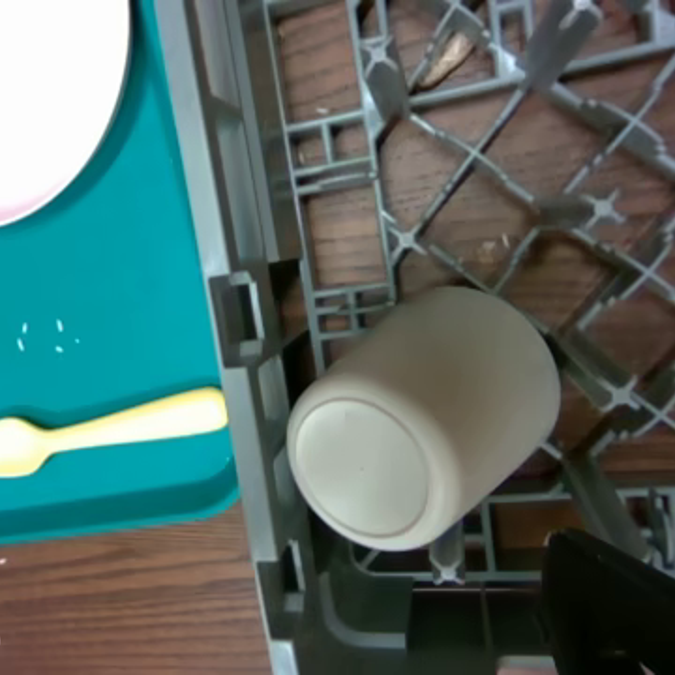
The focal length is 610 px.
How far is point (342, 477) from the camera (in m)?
0.18
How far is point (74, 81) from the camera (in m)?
0.29
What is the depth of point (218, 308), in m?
0.19
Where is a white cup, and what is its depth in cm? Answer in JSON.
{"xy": [428, 413], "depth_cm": 16.3}
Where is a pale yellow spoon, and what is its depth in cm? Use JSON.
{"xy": [12, 447], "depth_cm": 33.1}
